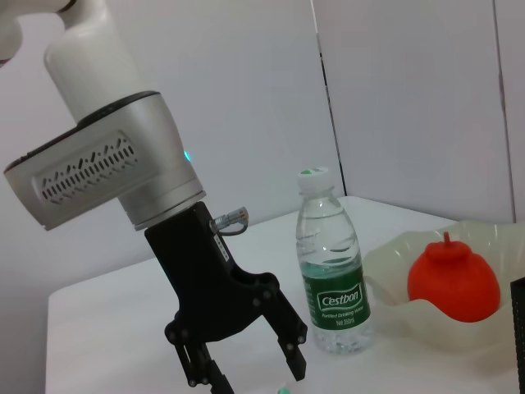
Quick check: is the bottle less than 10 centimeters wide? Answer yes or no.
yes

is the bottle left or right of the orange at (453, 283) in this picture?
left

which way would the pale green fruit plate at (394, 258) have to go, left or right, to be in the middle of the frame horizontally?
left

